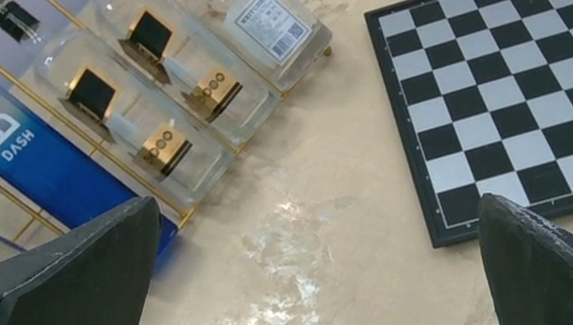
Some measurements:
1. Say how far the surface at (427, 210) is from the surface at (389, 185). Give it in mm. Roughly is fine. Return JSON.
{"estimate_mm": 58}
2. How much farther than the surface at (8, 303) is the surface at (427, 210) from the camera (mm)? Roughly is fine. Return JSON.
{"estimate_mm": 398}
3. If you measured straight from the surface at (246, 76) to the surface at (572, 39) with a ruler, what would you get (mm)? Roughly is fine. Return JSON.
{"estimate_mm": 331}
4. Say the depth of the surface at (406, 303). Give it in mm. Roughly is fine. Return JSON.
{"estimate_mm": 462}
5. 300mm: is the surface at (389, 185) farther than that from the camera? Return JSON.
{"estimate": true}
6. does the camera sit more than 1000mm from the surface at (505, 112)
Return JSON.
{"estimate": false}
7. Depth to the surface at (246, 76), please. Give it in mm. Roughly is fine. Return JSON.
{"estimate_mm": 576}
